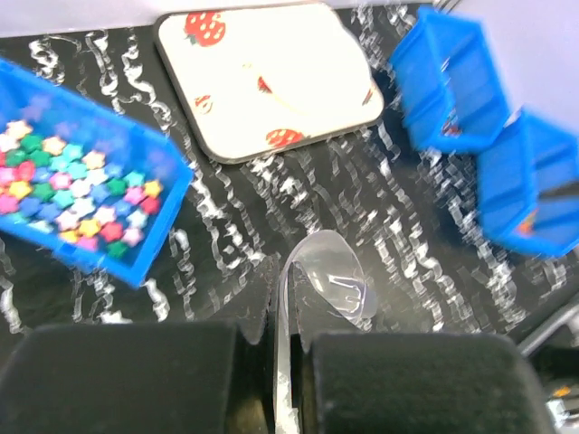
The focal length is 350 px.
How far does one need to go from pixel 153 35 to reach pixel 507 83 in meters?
0.773

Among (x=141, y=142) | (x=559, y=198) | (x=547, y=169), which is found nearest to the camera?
(x=559, y=198)

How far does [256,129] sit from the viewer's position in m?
0.556

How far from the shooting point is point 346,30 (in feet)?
2.307

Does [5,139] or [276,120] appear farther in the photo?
[276,120]

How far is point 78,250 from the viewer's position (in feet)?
1.066

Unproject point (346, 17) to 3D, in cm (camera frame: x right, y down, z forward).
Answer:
(11.5, -41.4, 71.4)

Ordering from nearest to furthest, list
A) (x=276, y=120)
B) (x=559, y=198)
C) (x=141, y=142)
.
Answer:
(x=559, y=198)
(x=141, y=142)
(x=276, y=120)

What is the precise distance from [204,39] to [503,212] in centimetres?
59.4

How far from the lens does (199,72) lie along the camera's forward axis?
546 millimetres

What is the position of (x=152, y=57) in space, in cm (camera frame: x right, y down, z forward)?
(-21.0, -24.8, 53.2)

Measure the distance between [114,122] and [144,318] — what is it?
0.231 m

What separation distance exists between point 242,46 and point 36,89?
33.4 cm

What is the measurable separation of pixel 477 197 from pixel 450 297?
0.224 meters

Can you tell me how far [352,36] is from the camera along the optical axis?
0.705 metres

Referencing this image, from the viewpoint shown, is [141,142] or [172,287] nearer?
[141,142]

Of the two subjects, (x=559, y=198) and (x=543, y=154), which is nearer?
(x=559, y=198)

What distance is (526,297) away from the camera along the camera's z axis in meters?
0.672

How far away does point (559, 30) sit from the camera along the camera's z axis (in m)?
0.709

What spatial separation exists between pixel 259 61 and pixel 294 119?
105 millimetres

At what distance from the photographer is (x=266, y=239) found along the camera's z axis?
1.686ft

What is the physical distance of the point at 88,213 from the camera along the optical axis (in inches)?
16.79

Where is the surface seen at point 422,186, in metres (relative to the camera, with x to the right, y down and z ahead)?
(0.246, -0.063, 0.656)
